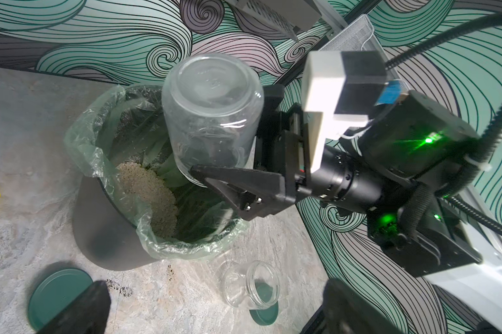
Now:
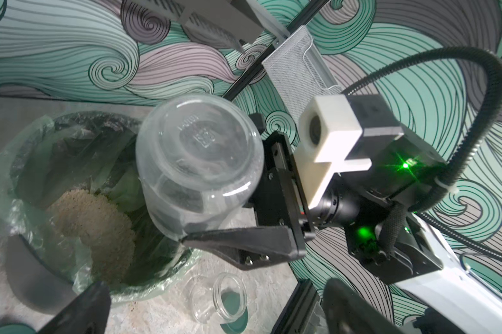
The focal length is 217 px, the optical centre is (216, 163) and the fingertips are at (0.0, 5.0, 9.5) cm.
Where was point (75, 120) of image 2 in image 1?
[141, 92]
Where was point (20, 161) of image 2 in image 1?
[100, 119]
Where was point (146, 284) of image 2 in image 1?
[194, 243]
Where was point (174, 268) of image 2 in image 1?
[219, 235]
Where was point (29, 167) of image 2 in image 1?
[104, 127]
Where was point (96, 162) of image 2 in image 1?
[151, 136]
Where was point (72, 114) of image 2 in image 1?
[139, 86]
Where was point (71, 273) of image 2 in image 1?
[134, 219]
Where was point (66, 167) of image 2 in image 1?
[128, 138]
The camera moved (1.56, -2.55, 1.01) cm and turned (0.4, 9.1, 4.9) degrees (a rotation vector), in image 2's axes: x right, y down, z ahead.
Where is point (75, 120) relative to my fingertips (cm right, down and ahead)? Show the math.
Same point in image 1: (141, 92)
Lens distortion: small, but non-square pixels can throw off triangulation
Depth by eye ≈ 23.5 cm
Right of the camera ≈ -15.2 cm
Down from the camera ≈ -4.4 cm
From the fingertips = (right, down, depth) − fingertips = (-15.2, -4.4, 23.5) − (0.0, 5.0, 9.5) = (-15.2, -9.4, 14.0) cm
Between the fingers? no
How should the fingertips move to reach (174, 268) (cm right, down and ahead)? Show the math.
Same point in image 1: (219, 235)
Lens distortion: small, but non-square pixels can throw off triangulation
Depth by eye ≈ 23.2 cm
Right of the camera ≈ -4.5 cm
Down from the camera ≈ 10.5 cm
From the fingertips = (right, down, depth) − fingertips = (-4.5, 10.5, 23.2) − (0.0, 5.0, 9.5) = (-4.5, 5.5, 13.7) cm
Between the fingers? no
